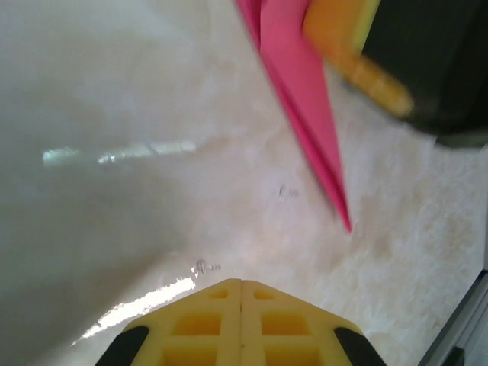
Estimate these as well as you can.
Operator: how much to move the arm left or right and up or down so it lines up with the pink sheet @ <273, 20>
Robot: Roughly 1.3 centimetres to the right and 7.9 centimetres up.
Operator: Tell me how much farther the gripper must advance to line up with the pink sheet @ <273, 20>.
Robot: About 7.5 centimetres, forward only.
